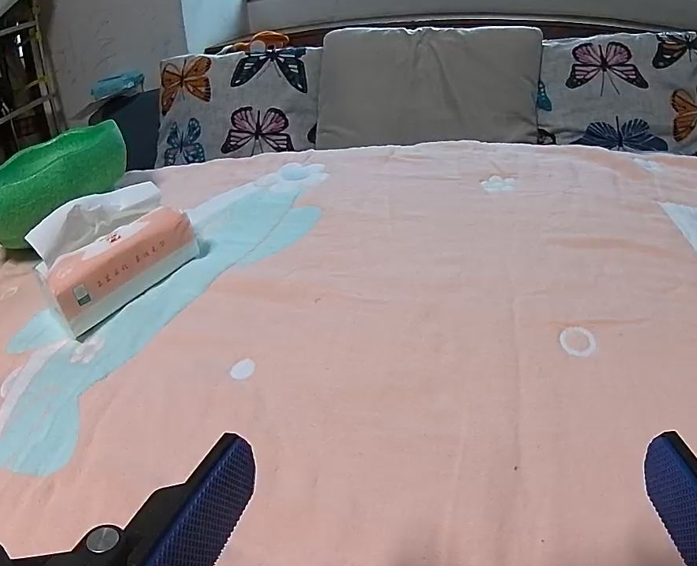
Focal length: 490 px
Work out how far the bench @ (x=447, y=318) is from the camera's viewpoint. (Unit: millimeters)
338 mm
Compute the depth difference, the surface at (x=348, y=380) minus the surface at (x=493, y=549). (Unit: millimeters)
113 mm
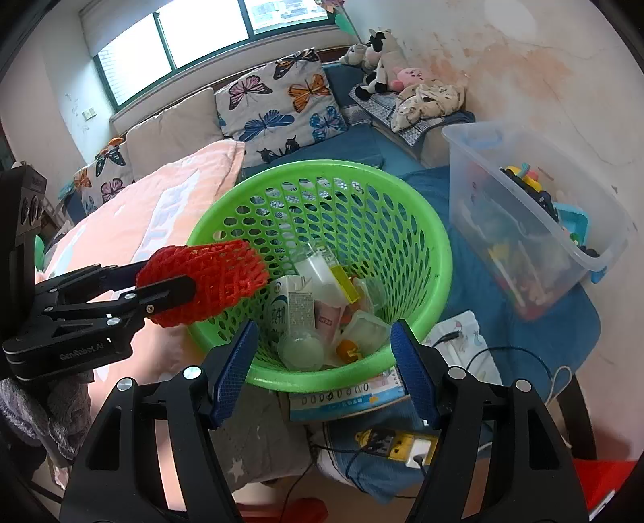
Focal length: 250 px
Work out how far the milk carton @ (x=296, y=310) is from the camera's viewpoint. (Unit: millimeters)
323 mm
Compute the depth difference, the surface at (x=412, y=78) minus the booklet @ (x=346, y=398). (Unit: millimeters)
404 mm
